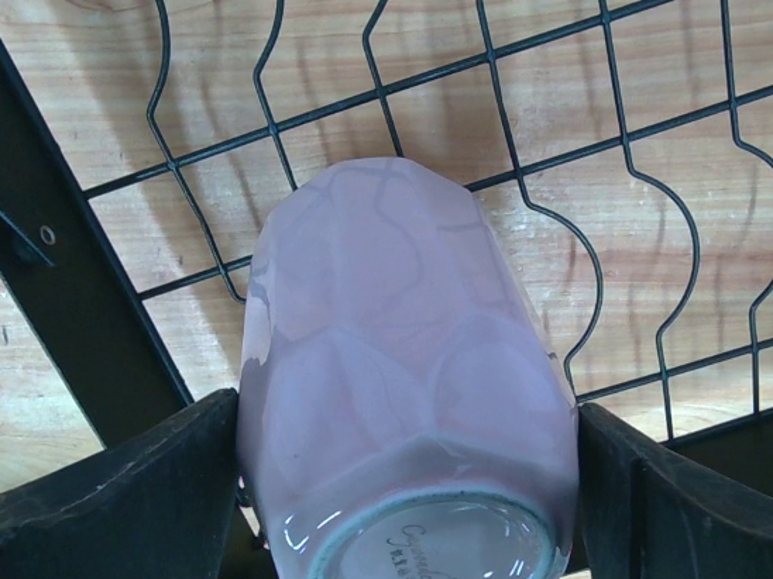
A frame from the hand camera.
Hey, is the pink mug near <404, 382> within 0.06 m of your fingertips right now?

yes

